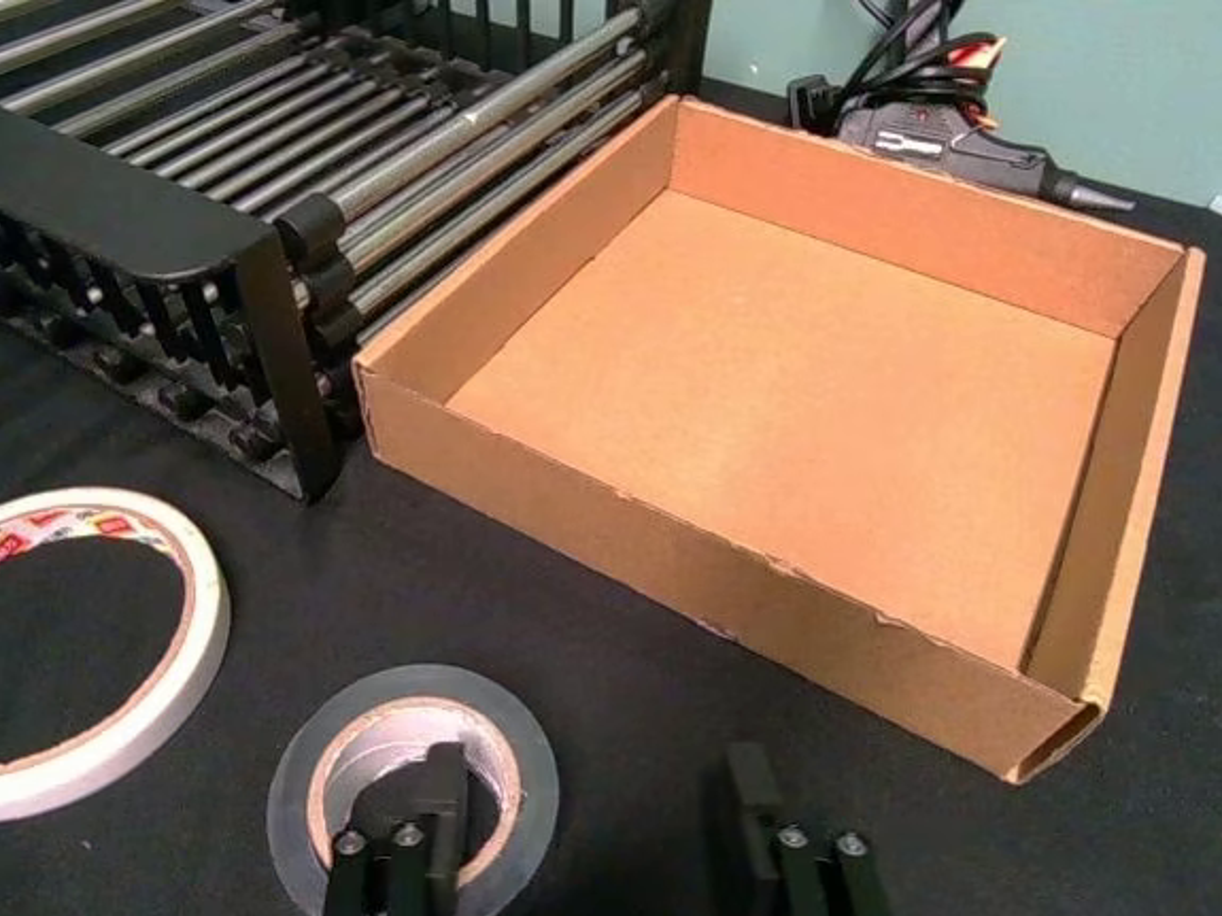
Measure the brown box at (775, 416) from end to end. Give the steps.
Physical span: about 20.3 cm
Endpoints: (416, 308), (1148, 529)
Span in the image = sqrt((1148 - 416)^2 + (529 - 308)^2) = 765 px
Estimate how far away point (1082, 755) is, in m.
0.20
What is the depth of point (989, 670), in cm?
18.0
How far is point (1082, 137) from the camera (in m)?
0.37
